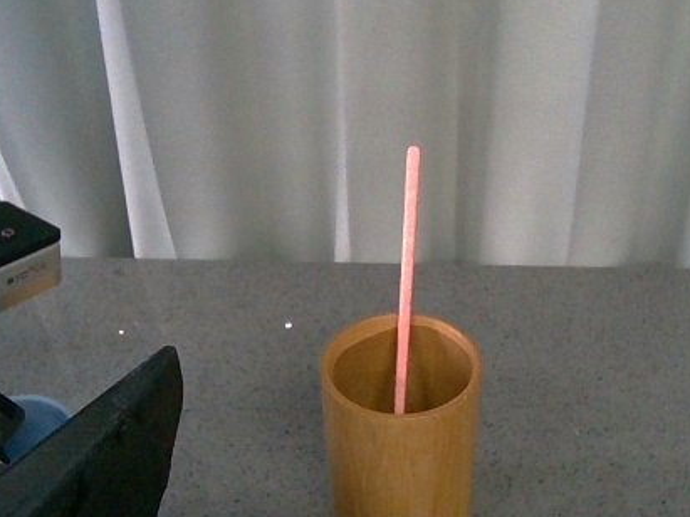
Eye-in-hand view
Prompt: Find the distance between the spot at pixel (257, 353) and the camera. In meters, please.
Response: 0.553

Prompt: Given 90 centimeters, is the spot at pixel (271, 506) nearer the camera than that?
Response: Yes.

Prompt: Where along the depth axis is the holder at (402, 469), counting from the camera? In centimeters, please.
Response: 32.3

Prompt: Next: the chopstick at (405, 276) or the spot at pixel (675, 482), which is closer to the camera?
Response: chopstick at (405, 276)

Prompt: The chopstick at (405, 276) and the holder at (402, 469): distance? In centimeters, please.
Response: 9.9

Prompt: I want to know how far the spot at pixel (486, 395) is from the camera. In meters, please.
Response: 0.498

